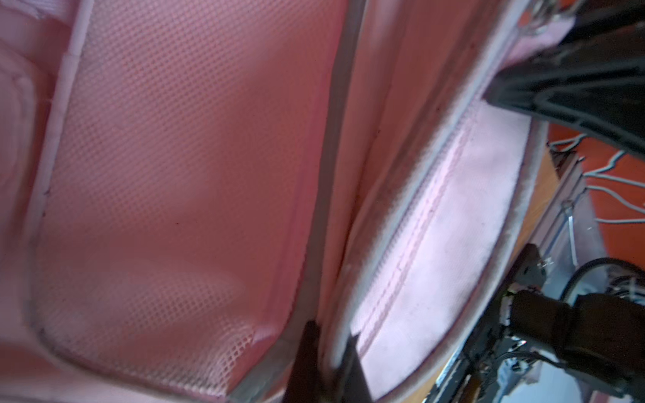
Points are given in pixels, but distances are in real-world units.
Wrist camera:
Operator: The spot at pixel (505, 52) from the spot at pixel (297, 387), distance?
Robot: ~10.1 cm.
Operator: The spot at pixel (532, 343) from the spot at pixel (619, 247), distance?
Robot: ~38.1 cm.
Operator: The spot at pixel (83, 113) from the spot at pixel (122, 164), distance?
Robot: ~2.0 cm.
